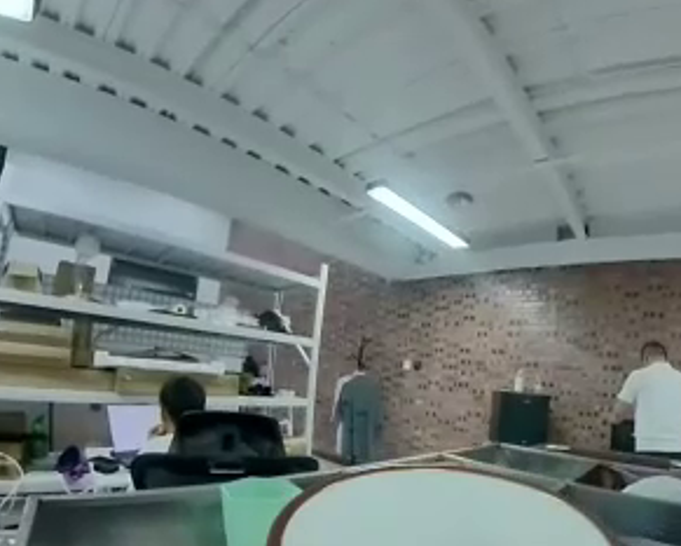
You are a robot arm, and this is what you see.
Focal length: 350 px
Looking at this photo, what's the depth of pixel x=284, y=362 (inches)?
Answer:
182.6
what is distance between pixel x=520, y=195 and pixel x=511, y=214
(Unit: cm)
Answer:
38.9
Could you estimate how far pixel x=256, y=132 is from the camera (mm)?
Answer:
2575
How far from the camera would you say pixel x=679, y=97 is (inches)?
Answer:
56.1
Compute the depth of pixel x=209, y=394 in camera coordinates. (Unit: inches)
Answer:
74.9
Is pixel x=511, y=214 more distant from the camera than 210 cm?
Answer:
Yes.
